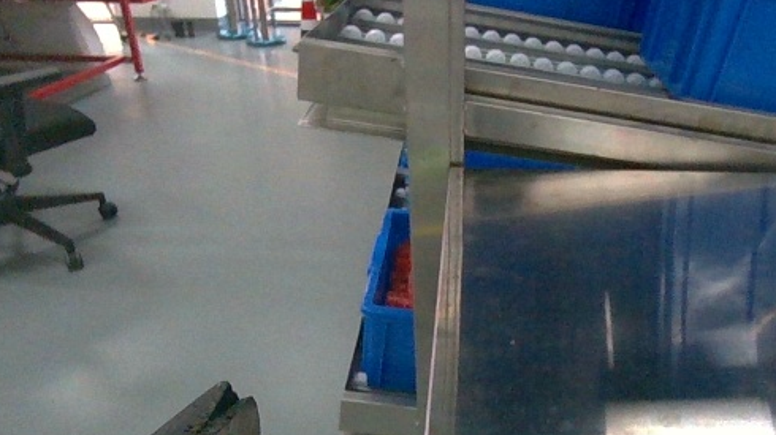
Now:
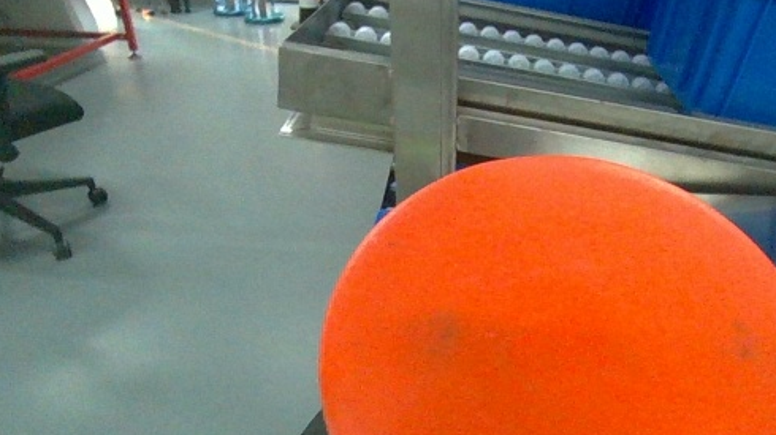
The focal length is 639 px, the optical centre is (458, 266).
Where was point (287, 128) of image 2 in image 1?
[304, 121]
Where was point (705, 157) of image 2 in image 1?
[696, 138]
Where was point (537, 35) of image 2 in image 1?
[536, 38]
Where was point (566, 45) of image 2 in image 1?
[563, 46]
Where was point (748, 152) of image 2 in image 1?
[735, 134]
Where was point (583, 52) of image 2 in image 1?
[580, 53]
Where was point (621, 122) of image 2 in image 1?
[617, 108]
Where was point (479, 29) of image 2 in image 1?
[481, 33]
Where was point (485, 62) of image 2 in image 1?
[488, 60]
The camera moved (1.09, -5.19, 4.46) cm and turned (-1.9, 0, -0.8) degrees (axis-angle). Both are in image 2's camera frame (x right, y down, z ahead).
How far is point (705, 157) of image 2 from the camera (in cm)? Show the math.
Same point in image 1: (696, 138)
Lens distortion: small
Without the rotation = (696, 138) rotated by (1.9, 0, 0.8) degrees = (700, 119)
Parallax in y = 119 - 157 = -38 px
Pixels from centre = 119 - 266 = -147 px
Depth = (focal length · move down - pixels from centre · move ahead) / parallax = (639 · (-5.19) - (-147) · 4.46) / (-38) = (-3316.41 - (-655.62)) / (-38) = -2660.79 / (-38) = 70.0 cm
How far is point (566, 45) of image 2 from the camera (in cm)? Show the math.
Same point in image 1: (563, 46)
Lens distortion: small
Without the rotation = (563, 46) rotated by (1.9, 0, 0.8) degrees = (568, 24)
Parallax in y = 24 - 45 = -21 px
Pixels from centre = 24 - 266 = -242 px
Depth = (focal length · move down - pixels from centre · move ahead) / parallax = (639 · (-5.19) - (-242) · 4.46) / (-21) = (-3316.41 - (-1079.32)) / (-21) = -2237.09 / (-21) = 106.5 cm
